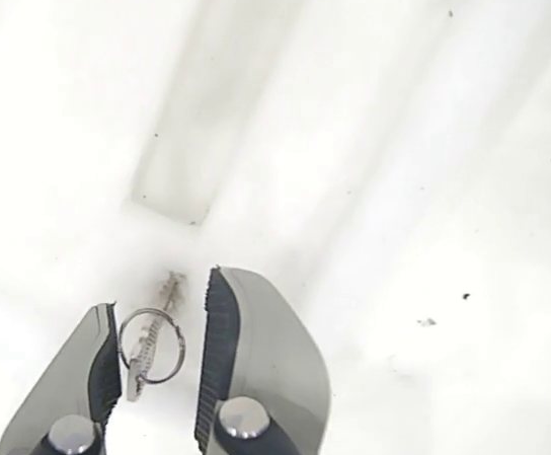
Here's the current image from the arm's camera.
Estimate the real-world distance between the surface at column 344, row 287 and the surface at column 404, row 269. Round it. 2 inches
Estimate the extra distance from the camera to the surface at column 404, row 269 compared with the surface at column 357, row 16. Round it. 2 inches
How far is the surface at column 344, row 287 from where the picture was taken? Round it. 6 inches
